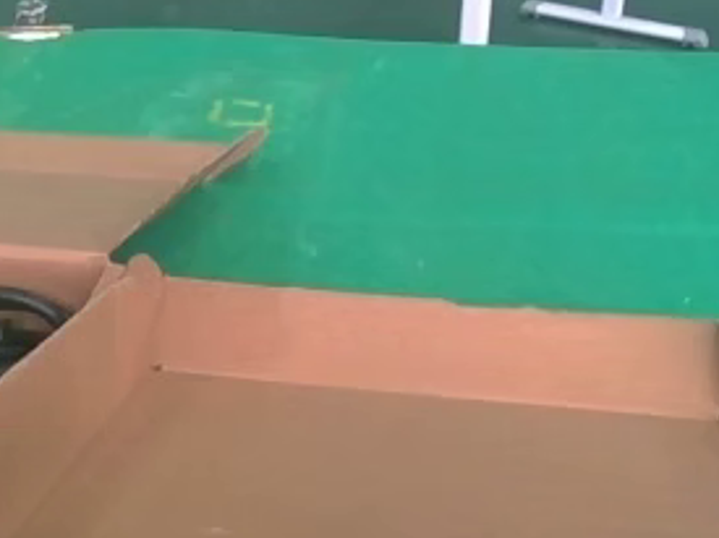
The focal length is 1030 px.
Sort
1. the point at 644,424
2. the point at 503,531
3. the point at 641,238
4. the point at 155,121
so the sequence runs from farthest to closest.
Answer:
the point at 155,121 > the point at 641,238 > the point at 644,424 > the point at 503,531

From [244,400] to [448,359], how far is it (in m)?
0.082

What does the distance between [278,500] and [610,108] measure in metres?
0.421

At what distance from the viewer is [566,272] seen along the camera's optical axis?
496 mm

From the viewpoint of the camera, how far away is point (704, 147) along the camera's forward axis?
61.8 centimetres

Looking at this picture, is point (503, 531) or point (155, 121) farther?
point (155, 121)

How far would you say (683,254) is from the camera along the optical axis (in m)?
0.513

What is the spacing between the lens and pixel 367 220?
53.3 centimetres

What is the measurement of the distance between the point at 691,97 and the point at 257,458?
45.4cm

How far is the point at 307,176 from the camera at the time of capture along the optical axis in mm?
575

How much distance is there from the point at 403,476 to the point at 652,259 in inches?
8.46

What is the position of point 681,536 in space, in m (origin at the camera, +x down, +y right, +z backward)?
(0.084, 0.101, -0.330)

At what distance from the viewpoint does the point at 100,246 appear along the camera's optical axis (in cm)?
40.8

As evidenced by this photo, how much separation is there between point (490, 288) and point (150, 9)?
246.6 cm

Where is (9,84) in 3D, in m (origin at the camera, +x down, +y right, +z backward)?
(-0.125, -0.237, -0.680)

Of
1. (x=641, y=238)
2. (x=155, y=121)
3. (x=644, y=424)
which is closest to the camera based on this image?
(x=644, y=424)

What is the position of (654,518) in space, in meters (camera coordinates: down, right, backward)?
(0.080, 0.095, -0.338)

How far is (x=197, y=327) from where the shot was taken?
0.428 metres

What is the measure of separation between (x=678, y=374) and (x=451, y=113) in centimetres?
28.8

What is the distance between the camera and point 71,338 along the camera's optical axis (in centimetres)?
33.5

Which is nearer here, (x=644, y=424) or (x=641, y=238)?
(x=644, y=424)

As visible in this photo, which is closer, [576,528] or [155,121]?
[576,528]

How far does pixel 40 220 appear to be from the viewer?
457 mm
